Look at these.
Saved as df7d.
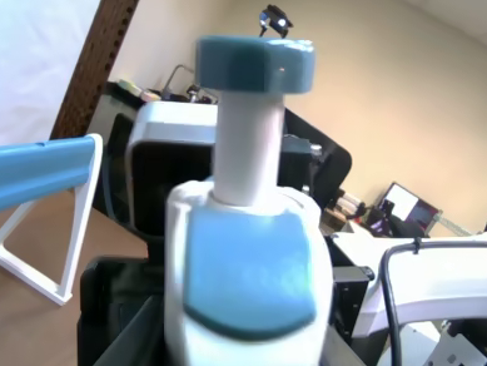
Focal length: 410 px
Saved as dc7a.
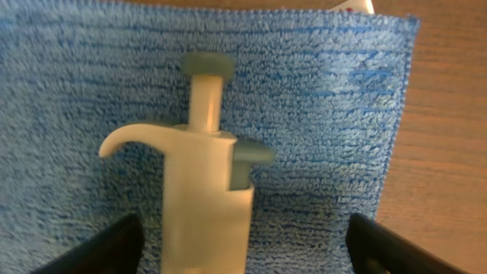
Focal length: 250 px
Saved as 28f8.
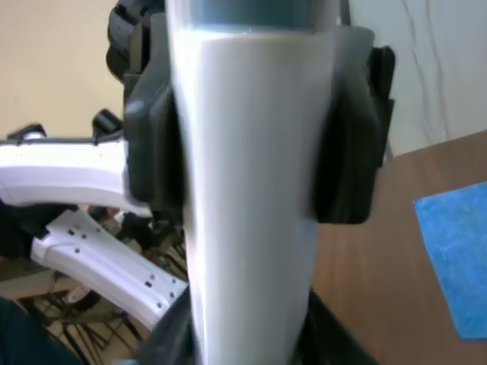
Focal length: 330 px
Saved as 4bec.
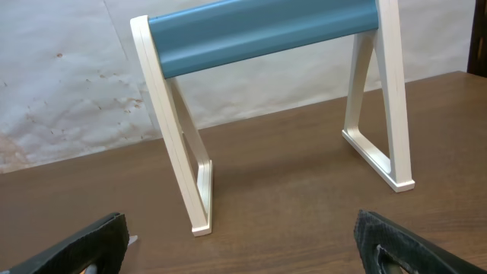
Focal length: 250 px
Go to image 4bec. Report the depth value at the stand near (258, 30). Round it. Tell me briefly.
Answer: Maybe 11in.
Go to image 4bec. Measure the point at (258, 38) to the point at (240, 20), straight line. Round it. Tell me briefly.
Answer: Best guess: 1in.
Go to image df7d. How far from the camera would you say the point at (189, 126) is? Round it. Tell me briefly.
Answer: Close to 5in.
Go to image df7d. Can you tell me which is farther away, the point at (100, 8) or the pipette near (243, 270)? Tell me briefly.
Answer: The point at (100, 8) sits farther back.
